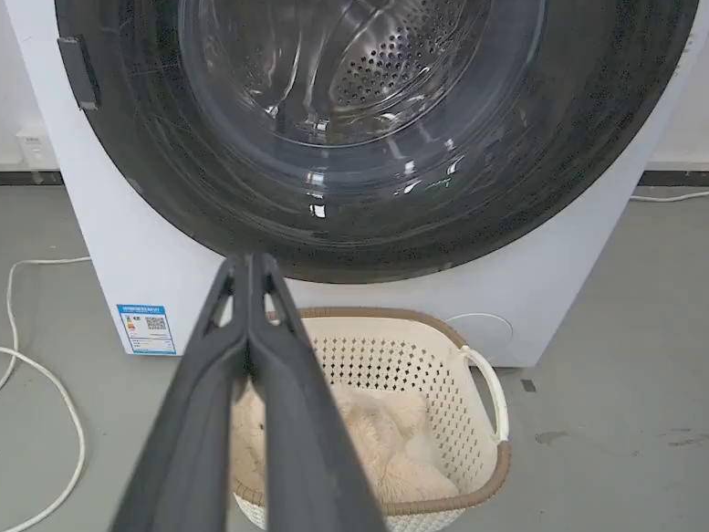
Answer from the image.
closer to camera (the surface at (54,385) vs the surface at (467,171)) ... surface at (467,171)
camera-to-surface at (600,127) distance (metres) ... 0.406
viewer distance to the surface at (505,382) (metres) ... 0.727
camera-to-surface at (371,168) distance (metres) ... 0.491
